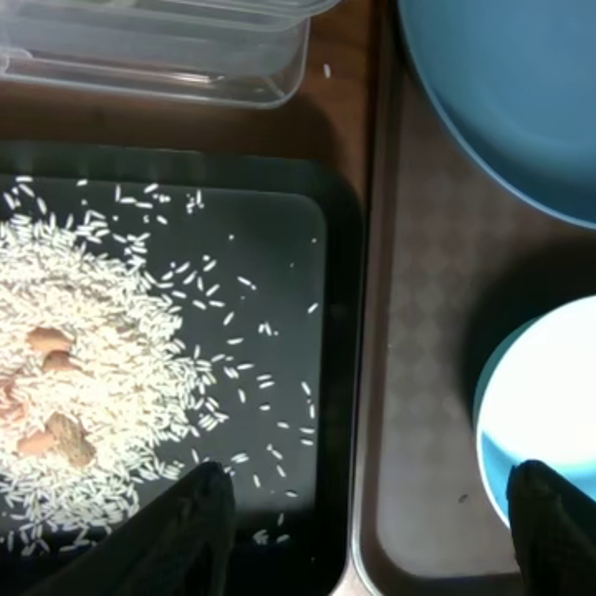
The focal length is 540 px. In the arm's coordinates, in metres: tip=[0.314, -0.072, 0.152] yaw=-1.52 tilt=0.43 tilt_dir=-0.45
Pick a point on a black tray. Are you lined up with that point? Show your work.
Black tray: at (328, 283)
Spot straight below the gripper: (291, 345)
Offset right in the picture ≈ 0.017 m
Offset up in the picture ≈ 0.028 m
Picture right, in the arm's axes = (cos(yaw), sin(yaw)) = (cos(-1.52), sin(-1.52)) = (0.051, -0.999)
Picture up, in the arm's axes = (-sin(yaw), cos(yaw)) = (0.999, 0.051)
Move = offset right × picture right + offset up × picture up = 0.017 × (0.051, -0.999) + 0.028 × (0.999, 0.051) = (0.029, -0.016) m
Target = tip + move = (0.314, -0.072) + (0.029, -0.016) = (0.343, -0.088) m
Length of the move = √(0.029² + (-0.016)²) = 0.033 m
Lined up (within 0.02 m)? 0.033 ≥ 0.02, so no
